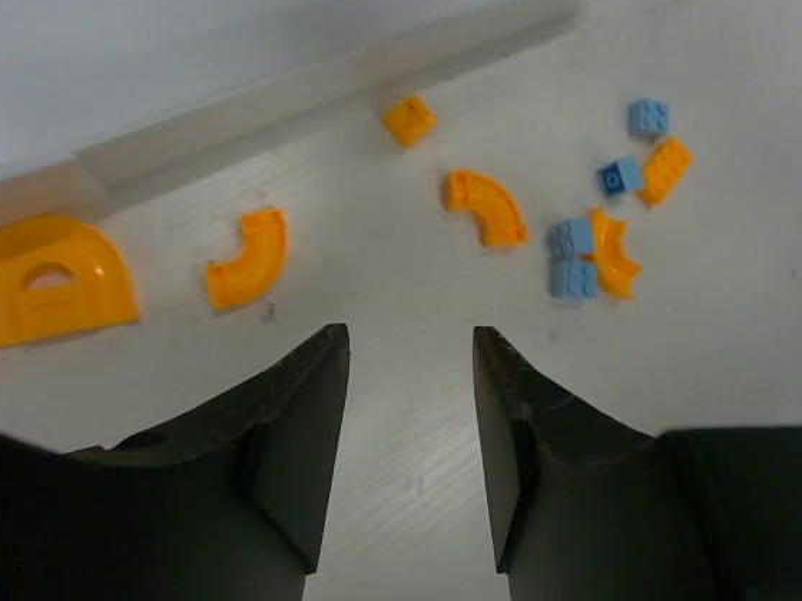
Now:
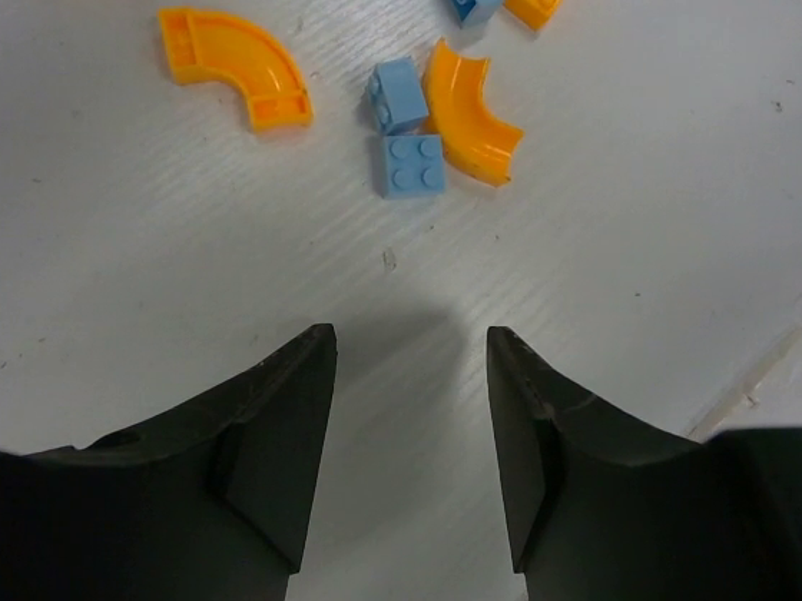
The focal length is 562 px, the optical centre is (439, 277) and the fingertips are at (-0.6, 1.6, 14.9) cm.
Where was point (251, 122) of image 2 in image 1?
[487, 240]
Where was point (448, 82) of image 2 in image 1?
[601, 232]
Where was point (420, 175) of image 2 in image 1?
[582, 287]
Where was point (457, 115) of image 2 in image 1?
[604, 252]
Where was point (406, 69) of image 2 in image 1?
[585, 223]
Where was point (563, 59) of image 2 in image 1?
[665, 227]
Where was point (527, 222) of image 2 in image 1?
[635, 325]
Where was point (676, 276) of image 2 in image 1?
[724, 375]
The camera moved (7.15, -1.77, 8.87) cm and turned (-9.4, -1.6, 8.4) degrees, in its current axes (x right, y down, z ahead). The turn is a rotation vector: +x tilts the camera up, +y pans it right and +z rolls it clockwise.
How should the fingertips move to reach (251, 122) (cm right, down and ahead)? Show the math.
Match in image 1: (487, 240)
Lens distortion: small
With the camera's turn undone = (487, 240) rotated by (9.4, 1.6, -8.4) degrees = (491, 138)
Parallax in x = 491 - 251 = 240 px
Pixels from centre = 491 - 439 = 52 px
Depth = (focal length · move right - pixels from centre · move ahead) / parallax = (562 · 7.15 - 52 · 8.87) / 240 = (4018.3 - 461.24) / 240 = 3557.06 / 240 = 14.8 cm
Right of the camera = (x - centre x) · depth / focal length = (251 - 439) · 14.8 / 562 = -5.0 cm
Down from the camera = (y - centre y) · depth / focal length = (122 - 277) · 14.8 / 562 = -4.1 cm
Offset = (right, down, depth) - fingertips = (-5.0, -4.1, 14.8) - (-0.6, 1.6, 14.9) = (-4.4, -5.7, -0.1) cm
Would closing now pinch that exact spot? no
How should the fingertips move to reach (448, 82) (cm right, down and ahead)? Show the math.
Match in image 1: (601, 232)
Lens distortion: small
With the camera's turn undone = (601, 232) rotated by (9.4, 1.6, -8.4) degrees = (608, 111)
Parallax in x = 608 - 448 = 160 px
Pixels from centre = 608 - 439 = 169 px
Depth = (focal length · move right - pixels from centre · move ahead) / parallax = (562 · 7.15 - 169 · 8.87) / 160 = (4018.3 - 1499.03) / 160 = 2519.27 / 160 = 15.7 cm
Right of the camera = (x - centre x) · depth / focal length = (448 - 439) · 15.7 / 562 = 0.3 cm
Down from the camera = (y - centre y) · depth / focal length = (82 - 277) · 15.7 / 562 = -5.4 cm
Offset = (right, down, depth) - fingertips = (0.3, -5.4, 15.7) - (-0.6, 1.6, 14.9) = (0.9, -7.0, 0.8) cm
Would closing now pinch that exact spot? no
